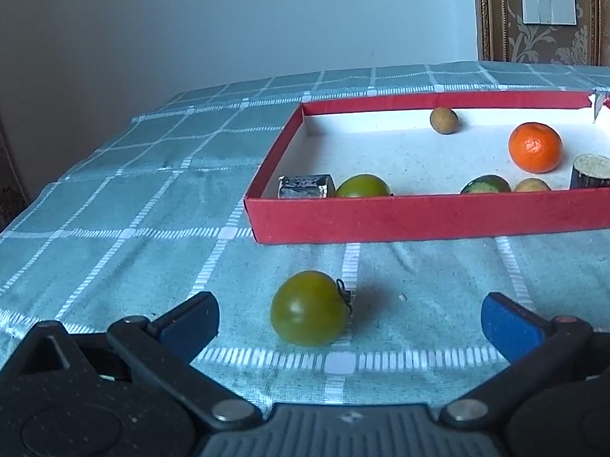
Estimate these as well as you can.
If I add a logo on one half, which half makes it overlap the part of the red cardboard tray at pixel (470, 218), right or left?
right

Would panning the wrist camera slightly left bring the red cardboard tray at pixel (470, 218) nearer the image centre?
no

